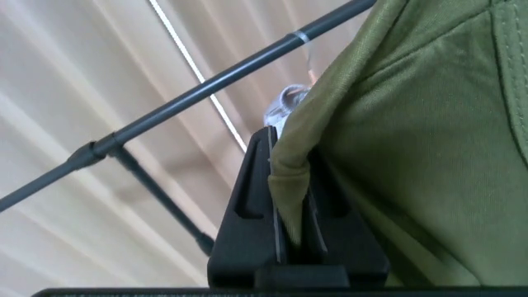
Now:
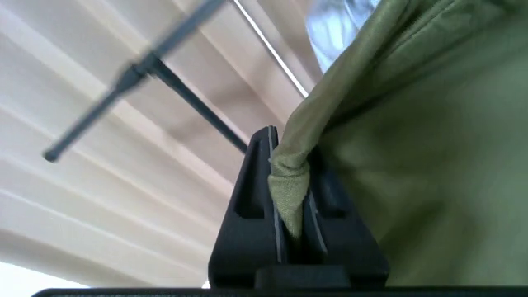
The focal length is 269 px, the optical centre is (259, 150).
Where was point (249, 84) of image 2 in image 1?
[206, 154]
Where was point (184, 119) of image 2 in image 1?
[134, 182]
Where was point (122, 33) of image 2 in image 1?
[86, 96]
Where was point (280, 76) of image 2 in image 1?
[236, 152]
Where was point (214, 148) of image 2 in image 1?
[163, 211]
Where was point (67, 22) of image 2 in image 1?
[28, 79]
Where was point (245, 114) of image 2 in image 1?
[198, 182]
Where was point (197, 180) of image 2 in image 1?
[139, 242]
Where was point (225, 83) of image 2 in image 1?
[183, 152]
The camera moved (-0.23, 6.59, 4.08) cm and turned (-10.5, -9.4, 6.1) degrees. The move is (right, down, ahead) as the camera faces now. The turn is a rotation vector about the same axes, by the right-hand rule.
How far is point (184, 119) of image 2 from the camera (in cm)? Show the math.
In image 1: (134, 182)
Lens distortion: small
Without the rotation = (134, 182) rotated by (10.5, 9.4, -6.1) degrees = (186, 142)
Disparity in y = 142 − 119 = 23 px
Pixels from centre = 142 − 150 = -8 px
Depth = (focal length × move down − pixels from centre × move ahead) ÷ disparity = (269 × 6.59 − (-8) × 4.08) ÷ 23 = (1772.71 − (-32.64)) ÷ 23 = 1805.35 ÷ 23 = 78.5 cm
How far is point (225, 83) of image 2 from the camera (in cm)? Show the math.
In image 1: (183, 152)
Lens distortion: small
Without the rotation = (183, 152) rotated by (10.5, 9.4, -6.1) degrees = (226, 109)
Disparity in y = 109 − 83 = 26 px
Pixels from centre = 109 − 150 = -41 px
Depth = (focal length × move down − pixels from centre × move ahead) ÷ disparity = (269 × 6.59 − (-41) × 4.08) ÷ 26 = (1772.71 − (-167.28)) ÷ 26 = 1939.99 ÷ 26 = 74.6 cm
